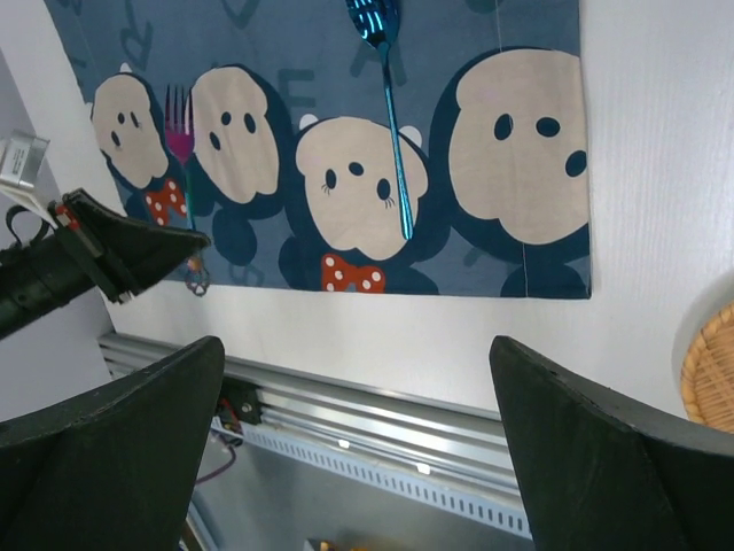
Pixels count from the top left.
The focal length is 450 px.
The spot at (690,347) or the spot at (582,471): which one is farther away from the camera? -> The spot at (690,347).
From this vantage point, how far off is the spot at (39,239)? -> 37.3 centimeters.
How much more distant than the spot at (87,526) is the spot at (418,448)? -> 43.8 centimeters.
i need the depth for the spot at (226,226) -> 52.7 centimeters.
